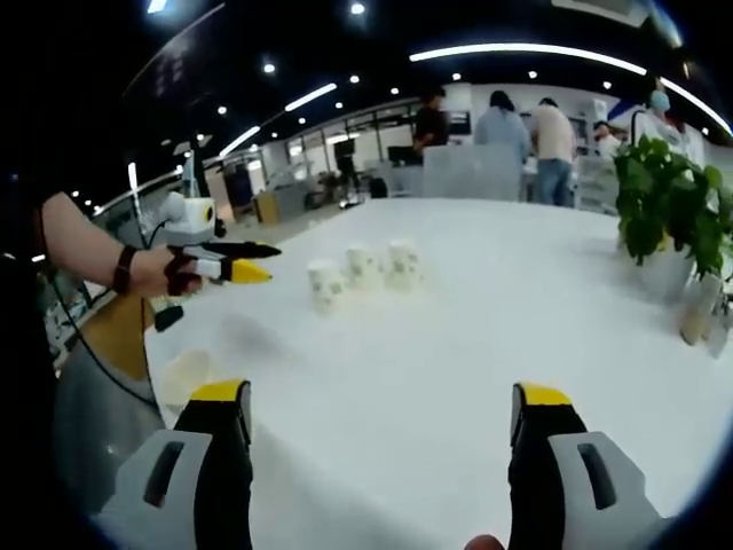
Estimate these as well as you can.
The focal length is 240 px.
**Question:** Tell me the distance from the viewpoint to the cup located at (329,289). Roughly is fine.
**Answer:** 36 cm

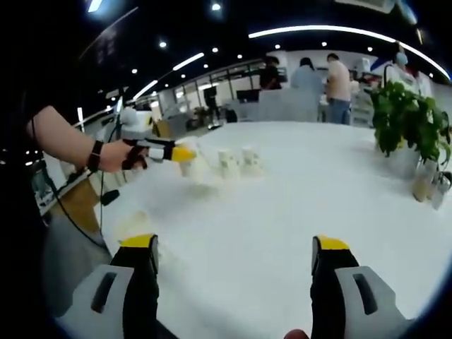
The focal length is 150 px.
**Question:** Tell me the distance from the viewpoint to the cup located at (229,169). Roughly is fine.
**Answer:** 45 cm

